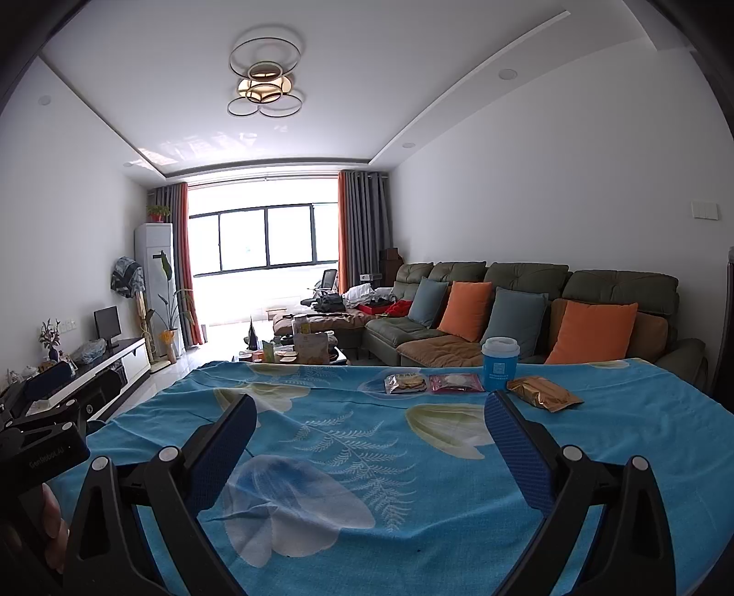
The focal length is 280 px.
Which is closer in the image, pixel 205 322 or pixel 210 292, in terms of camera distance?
pixel 205 322

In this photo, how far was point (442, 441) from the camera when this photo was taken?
28.8 cm

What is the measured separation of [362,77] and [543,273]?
6.332ft

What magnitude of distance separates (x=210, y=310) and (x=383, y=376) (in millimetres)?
5017

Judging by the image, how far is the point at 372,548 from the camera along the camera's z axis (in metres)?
0.15

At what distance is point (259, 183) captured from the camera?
12.853 ft

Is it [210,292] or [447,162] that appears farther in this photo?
[210,292]

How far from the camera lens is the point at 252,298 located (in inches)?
191.91

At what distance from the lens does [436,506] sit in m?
0.19

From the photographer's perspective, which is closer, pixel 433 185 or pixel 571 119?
pixel 571 119

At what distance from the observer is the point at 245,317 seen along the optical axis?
4.74 metres

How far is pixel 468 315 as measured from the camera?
181.3cm

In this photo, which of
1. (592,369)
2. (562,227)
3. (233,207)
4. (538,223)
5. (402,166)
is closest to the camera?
(592,369)

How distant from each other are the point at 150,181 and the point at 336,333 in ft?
10.75

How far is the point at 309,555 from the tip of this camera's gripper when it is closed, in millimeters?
144

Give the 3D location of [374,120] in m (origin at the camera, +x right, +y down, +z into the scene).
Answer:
(0.047, -2.009, 2.375)

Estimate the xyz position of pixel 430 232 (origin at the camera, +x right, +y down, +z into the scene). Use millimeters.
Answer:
(690, -963, 3041)

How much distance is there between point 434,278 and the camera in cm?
253.7

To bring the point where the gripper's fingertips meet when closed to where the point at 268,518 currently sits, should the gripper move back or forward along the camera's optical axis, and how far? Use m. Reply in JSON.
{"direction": "forward", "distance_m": 0.049}

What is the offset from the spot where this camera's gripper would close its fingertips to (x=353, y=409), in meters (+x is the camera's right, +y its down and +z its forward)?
(-0.023, 0.091, 0.246)

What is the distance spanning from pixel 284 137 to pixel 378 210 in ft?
5.89

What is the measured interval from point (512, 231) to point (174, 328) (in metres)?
3.76

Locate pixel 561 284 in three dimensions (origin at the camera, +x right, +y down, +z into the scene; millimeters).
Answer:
(1111, -191, 1355)

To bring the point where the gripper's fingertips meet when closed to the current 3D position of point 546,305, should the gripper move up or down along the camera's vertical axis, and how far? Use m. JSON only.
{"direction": "up", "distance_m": 0.103}

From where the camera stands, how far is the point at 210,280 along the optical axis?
14.927 feet

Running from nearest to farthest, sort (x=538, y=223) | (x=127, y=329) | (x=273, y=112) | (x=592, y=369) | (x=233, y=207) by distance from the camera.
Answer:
(x=592, y=369), (x=538, y=223), (x=273, y=112), (x=127, y=329), (x=233, y=207)

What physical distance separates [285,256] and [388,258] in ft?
7.56
